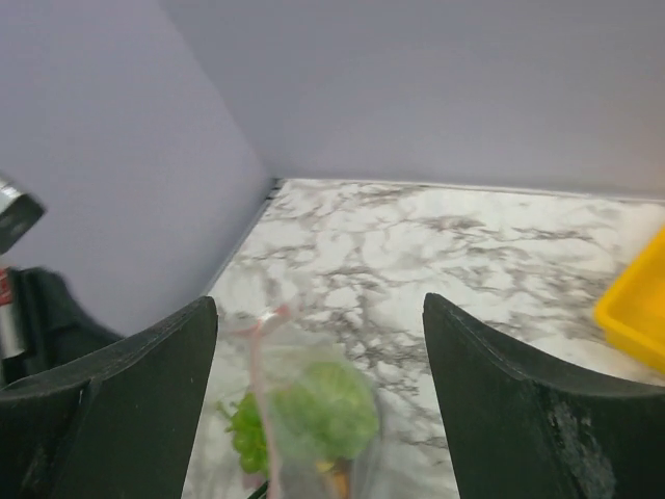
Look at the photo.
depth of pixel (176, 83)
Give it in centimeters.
70.5 centimeters
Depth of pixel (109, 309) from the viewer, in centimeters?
65.7 centimeters
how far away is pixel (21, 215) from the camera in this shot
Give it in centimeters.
24.9 centimeters
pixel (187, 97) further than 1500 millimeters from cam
no
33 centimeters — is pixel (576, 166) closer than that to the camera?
no
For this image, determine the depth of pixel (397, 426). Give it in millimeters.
485 millimeters
